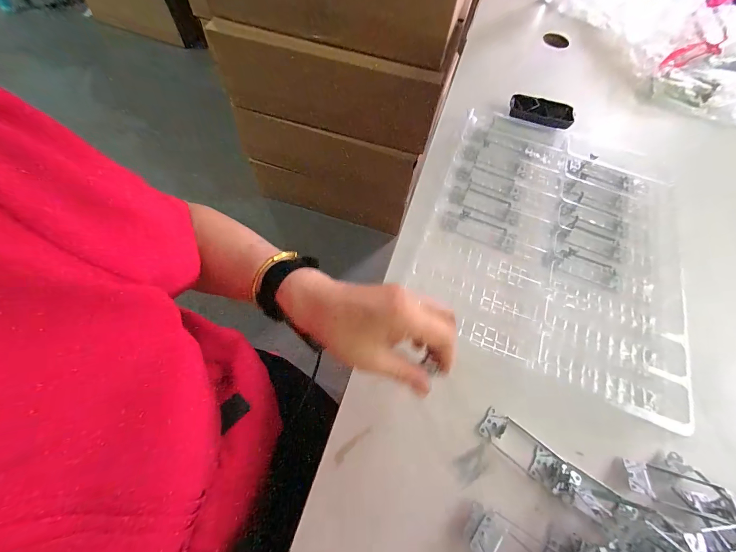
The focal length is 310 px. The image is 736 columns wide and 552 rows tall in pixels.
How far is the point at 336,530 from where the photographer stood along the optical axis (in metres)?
0.295

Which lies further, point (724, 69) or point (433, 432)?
point (724, 69)

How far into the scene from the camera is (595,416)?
13.73 inches

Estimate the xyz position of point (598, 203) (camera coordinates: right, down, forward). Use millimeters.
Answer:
(353, -111, 480)

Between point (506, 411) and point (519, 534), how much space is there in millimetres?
107

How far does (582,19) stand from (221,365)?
1.094 meters

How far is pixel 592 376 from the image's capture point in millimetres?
369

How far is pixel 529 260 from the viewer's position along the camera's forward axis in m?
0.436

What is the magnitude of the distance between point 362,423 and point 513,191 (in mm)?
402

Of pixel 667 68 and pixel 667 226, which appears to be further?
pixel 667 68

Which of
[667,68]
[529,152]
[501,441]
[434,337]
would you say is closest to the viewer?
[434,337]

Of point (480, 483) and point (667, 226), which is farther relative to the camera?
point (667, 226)

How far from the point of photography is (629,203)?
0.487 meters

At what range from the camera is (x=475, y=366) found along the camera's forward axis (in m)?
0.373

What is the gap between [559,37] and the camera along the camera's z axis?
71.0 cm

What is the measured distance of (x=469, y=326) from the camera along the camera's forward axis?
1.283 feet

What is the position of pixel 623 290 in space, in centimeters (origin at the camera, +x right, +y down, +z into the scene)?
(34.3, 1.9, 42.1)

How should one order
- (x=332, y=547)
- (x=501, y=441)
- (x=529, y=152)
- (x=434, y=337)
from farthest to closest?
(x=529, y=152) > (x=501, y=441) > (x=332, y=547) > (x=434, y=337)

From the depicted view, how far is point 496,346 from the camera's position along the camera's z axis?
385 mm

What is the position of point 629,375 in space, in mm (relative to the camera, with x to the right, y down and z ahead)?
(308, 118, 369)

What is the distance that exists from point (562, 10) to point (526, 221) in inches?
27.85

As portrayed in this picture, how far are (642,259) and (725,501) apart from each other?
0.285 meters

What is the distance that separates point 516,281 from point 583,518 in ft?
0.838
